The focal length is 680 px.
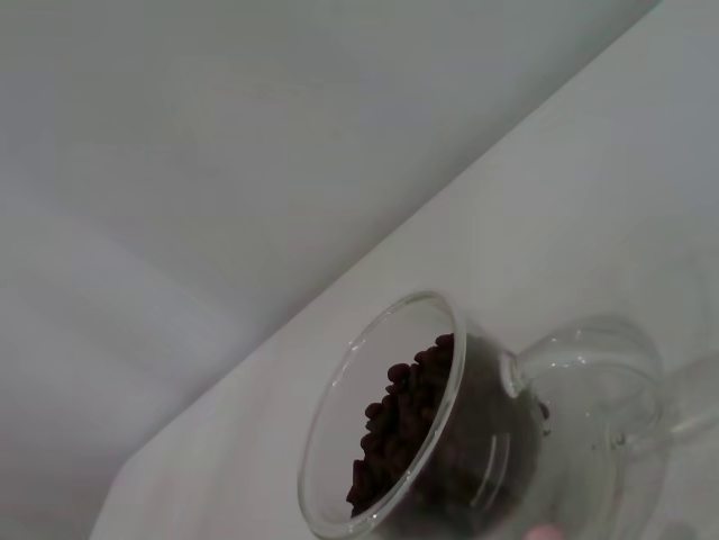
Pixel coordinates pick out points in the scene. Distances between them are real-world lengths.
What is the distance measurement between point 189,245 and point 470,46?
0.913 ft

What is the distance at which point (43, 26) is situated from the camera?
1.443ft

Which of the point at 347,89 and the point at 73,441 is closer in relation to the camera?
the point at 347,89

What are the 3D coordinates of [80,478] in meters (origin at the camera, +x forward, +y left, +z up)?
(0.853, 0.356, -0.257)

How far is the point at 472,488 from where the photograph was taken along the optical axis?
0.18 m

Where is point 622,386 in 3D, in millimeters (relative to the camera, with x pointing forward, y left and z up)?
(225, -84, -38)

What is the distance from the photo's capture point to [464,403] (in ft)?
0.58

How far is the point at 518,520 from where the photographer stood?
7.73 inches

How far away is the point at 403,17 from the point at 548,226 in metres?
0.17

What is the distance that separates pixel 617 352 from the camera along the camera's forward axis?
236mm

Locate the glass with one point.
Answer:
(451, 432)

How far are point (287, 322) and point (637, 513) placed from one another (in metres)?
0.44

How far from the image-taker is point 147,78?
45.7cm

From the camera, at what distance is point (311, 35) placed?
16.75 inches

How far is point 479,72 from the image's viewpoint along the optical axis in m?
0.43

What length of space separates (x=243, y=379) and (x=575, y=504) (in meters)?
0.43

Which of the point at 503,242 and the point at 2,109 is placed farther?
the point at 2,109
